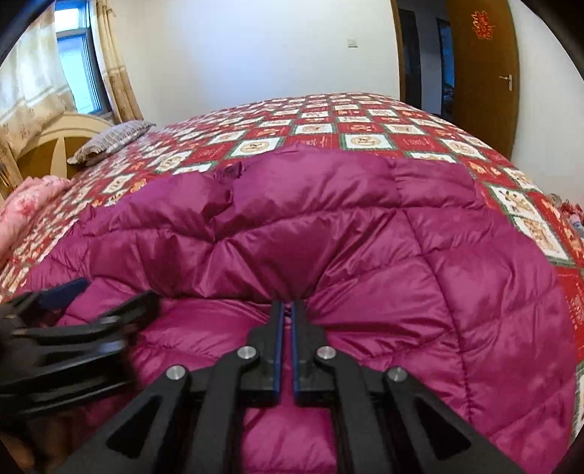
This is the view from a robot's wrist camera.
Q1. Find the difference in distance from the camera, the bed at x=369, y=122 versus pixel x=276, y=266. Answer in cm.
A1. That's about 33.0 centimeters.

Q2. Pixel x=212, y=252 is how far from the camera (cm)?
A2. About 13.7 centimeters.

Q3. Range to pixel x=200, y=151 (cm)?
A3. 42.0 centimeters from the camera.

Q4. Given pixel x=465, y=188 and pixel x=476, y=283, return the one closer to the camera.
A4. I'd say pixel x=476, y=283.

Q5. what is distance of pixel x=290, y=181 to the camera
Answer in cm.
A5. That's 14.2 centimeters.

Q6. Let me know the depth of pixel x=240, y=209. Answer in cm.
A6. I'd estimate 14.0 centimeters.

